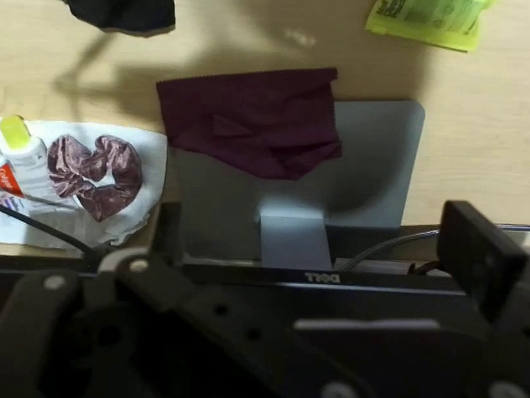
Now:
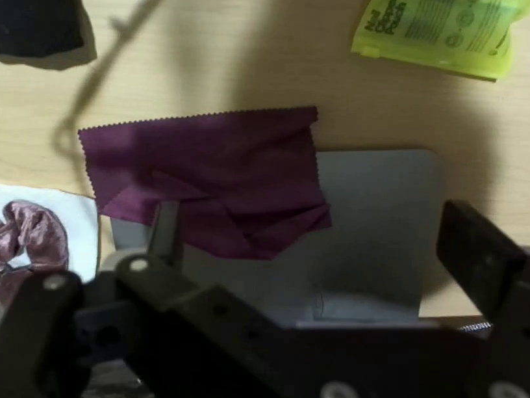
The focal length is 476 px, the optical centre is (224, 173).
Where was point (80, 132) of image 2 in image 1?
[157, 85]
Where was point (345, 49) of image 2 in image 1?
[361, 27]
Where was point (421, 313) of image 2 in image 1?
[403, 223]
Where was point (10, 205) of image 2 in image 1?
[100, 139]
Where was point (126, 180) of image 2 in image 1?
[192, 121]
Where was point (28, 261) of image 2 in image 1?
[113, 181]
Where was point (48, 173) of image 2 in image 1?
[130, 115]
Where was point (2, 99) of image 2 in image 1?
[100, 58]
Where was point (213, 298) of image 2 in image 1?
on the gripper
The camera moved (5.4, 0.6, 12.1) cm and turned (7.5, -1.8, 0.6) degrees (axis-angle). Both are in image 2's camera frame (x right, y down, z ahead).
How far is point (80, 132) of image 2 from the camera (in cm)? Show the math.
Match in image 1: (157, 85)
Lens distortion: small
Corrected for the turn = (157, 85) rotated by (-7.5, 1.8, -0.6) degrees = (173, 149)
Shift in x = 173 - 80 = 93 px
Pixels from centre = 173 - 224 = -51 px
Depth = (focal length · move right - pixels from centre · move ahead) / shift = (476 · 5.4 - (-51) · 12.1) / 93 = (2570.4 - (-617.1)) / 93 = 3187.5 / 93 = 34.3 cm
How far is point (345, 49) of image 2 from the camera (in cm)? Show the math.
Match in image 1: (361, 27)
Lens distortion: small
Corrected for the turn = (361, 27) rotated by (-7.5, 1.8, -0.6) degrees = (372, 90)
Shift in y = 90 - 49 = 41 px
Pixels from centre = 90 - 173 = -83 px
Depth = (focal length · move down - pixels from centre · move ahead) / shift = (476 · 0.6 - (-83) · 12.1) / 41 = (285.6 - (-1004.3)) / 41 = 1289.9 / 41 = 31.5 cm
